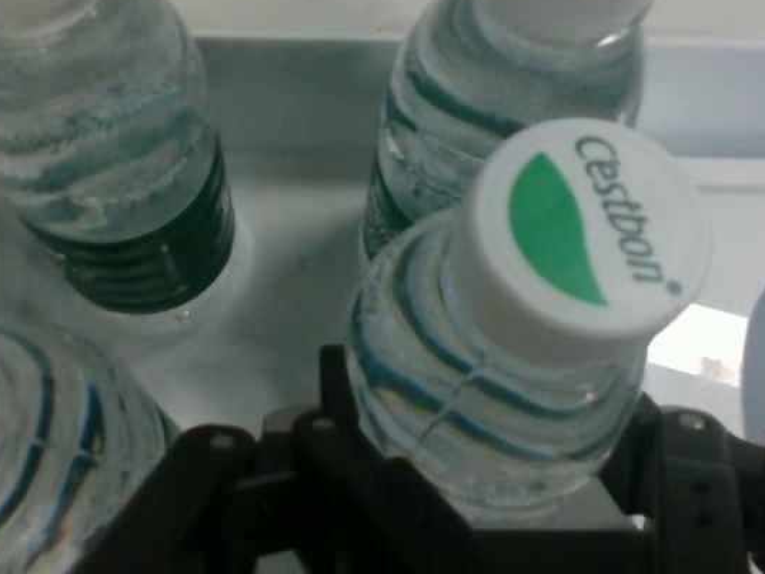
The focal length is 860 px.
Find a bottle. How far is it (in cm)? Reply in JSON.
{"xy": [528, 42], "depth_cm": 15.7}
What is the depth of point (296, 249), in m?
0.316
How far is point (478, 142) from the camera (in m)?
0.181
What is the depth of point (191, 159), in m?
0.224
